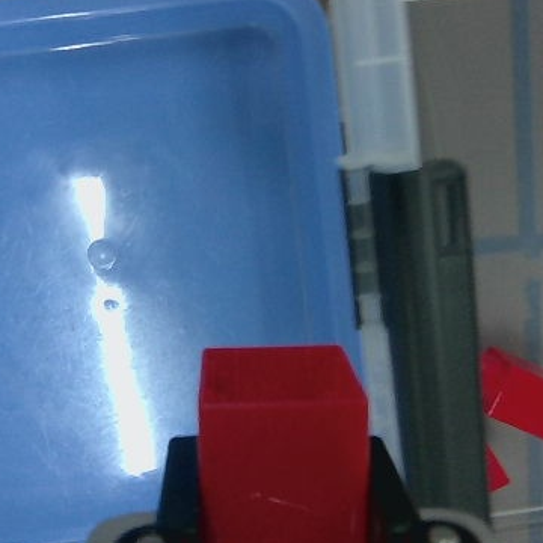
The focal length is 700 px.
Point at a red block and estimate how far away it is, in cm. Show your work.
Position in the image: (282, 442)
Endpoints: (200, 466), (367, 464)
Size in the image = √((367 − 200)² + (466 − 464)²) = 167 px
True size ≈ 3.2 cm
Depth = focal length × true size / size in the image = 700 × 3.2 / 167 = 13.4 cm
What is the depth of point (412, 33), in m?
0.36
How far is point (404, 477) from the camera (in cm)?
23.6
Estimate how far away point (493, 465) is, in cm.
39.6
